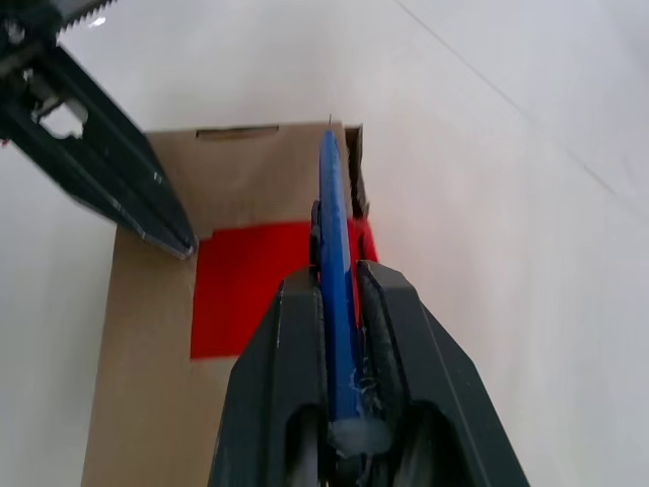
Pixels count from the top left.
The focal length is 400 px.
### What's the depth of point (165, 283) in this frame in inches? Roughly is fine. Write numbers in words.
Five inches

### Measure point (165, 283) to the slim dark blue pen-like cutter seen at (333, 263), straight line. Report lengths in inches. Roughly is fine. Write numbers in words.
Three inches

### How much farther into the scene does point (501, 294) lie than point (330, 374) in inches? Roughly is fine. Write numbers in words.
Five inches

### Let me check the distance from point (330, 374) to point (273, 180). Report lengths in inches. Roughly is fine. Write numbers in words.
Four inches

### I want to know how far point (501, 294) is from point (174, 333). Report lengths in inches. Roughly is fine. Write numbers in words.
Six inches

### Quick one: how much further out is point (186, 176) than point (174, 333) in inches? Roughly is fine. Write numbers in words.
One inch

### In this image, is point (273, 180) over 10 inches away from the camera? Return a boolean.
False

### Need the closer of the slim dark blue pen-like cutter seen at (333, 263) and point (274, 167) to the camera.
The slim dark blue pen-like cutter seen at (333, 263)

